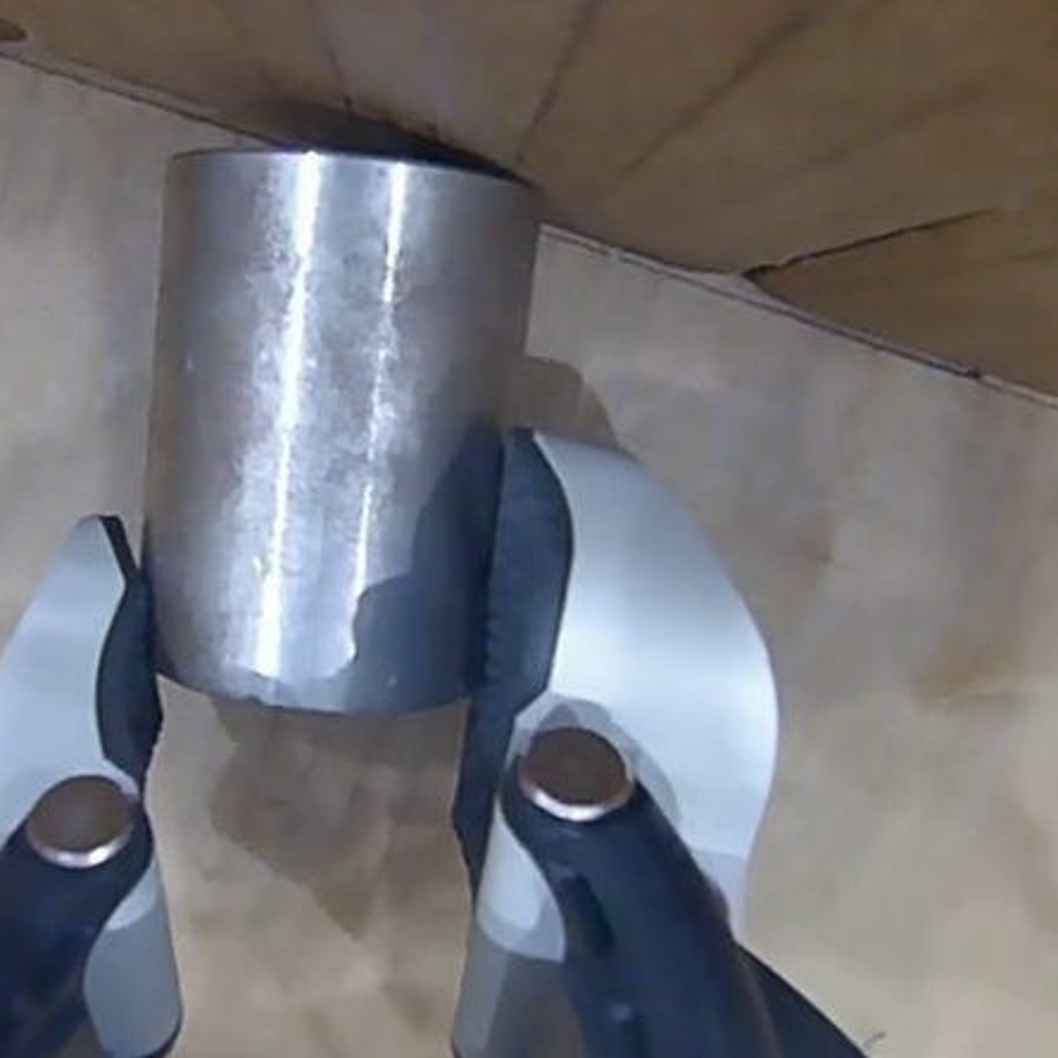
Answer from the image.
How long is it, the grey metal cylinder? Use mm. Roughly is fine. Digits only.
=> 54
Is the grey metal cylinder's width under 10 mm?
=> no
